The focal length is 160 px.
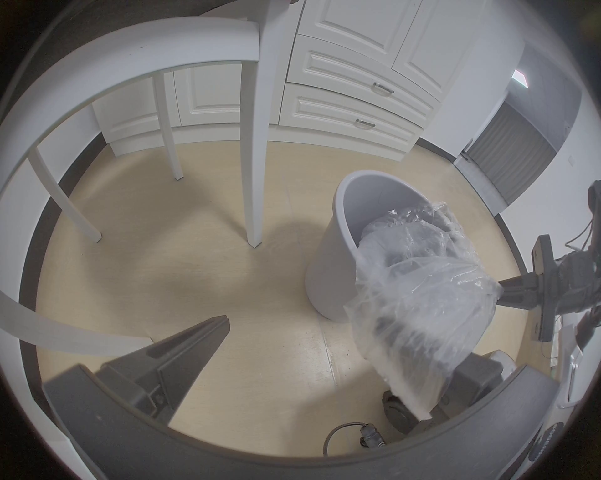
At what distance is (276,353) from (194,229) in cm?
35.1

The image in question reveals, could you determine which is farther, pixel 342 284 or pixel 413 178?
pixel 413 178

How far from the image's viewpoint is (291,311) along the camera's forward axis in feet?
1.071

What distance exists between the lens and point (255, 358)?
26.2 cm

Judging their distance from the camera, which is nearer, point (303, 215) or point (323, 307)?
point (323, 307)

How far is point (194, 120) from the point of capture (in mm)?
470

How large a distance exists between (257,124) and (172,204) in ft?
1.331

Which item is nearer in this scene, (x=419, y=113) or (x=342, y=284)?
(x=342, y=284)

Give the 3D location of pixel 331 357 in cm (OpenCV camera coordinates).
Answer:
(6.5, 24.4, 28.9)

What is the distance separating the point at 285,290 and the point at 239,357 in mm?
168

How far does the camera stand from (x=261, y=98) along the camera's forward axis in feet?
0.428

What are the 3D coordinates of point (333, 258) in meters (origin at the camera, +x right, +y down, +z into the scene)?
(0.039, 0.021, 0.185)

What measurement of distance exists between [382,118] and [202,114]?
78.7 cm

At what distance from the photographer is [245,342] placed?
0.903ft

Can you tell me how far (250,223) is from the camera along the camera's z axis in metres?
0.306

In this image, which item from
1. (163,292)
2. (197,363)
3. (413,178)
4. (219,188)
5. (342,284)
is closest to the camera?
(197,363)

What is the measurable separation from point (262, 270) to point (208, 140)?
62.5 centimetres

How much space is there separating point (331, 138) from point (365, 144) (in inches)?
8.06

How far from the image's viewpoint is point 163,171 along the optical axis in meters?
0.448

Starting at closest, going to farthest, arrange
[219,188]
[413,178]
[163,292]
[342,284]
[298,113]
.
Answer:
[342,284] → [163,292] → [219,188] → [298,113] → [413,178]

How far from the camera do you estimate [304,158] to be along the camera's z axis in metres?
0.634

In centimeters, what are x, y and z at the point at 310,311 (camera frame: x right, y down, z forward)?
(2.1, 15.4, 33.4)

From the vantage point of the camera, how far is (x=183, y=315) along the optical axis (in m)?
0.269
